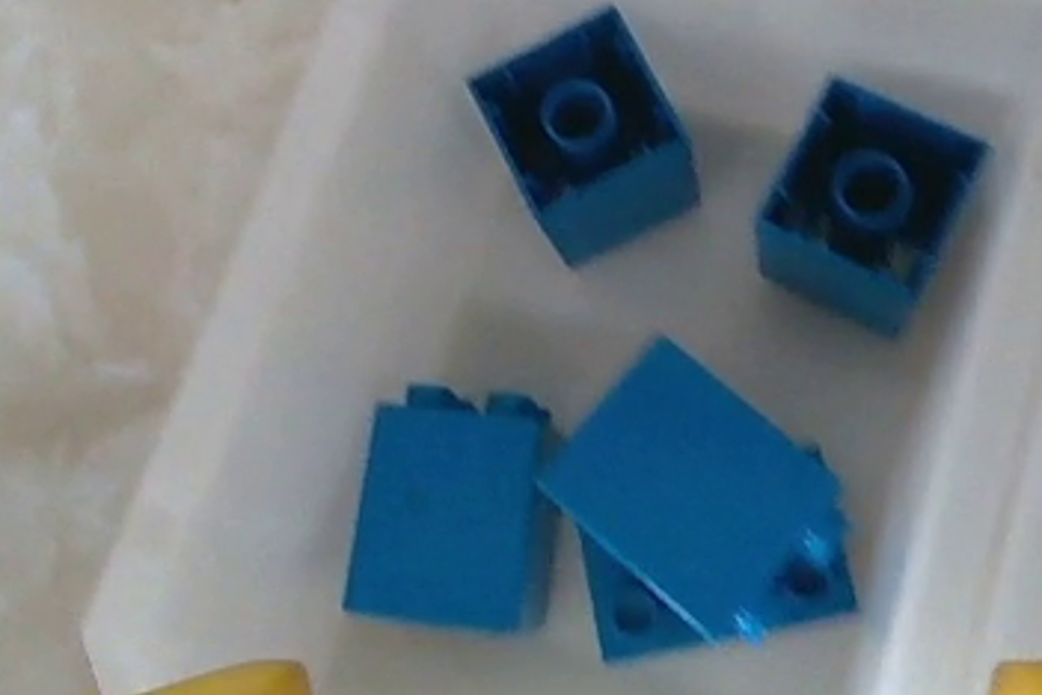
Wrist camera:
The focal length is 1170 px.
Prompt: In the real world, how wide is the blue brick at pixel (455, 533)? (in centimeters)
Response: 3.6 cm

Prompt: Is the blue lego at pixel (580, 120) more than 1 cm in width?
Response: Yes

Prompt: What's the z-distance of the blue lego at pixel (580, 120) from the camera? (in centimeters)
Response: 22.3 cm

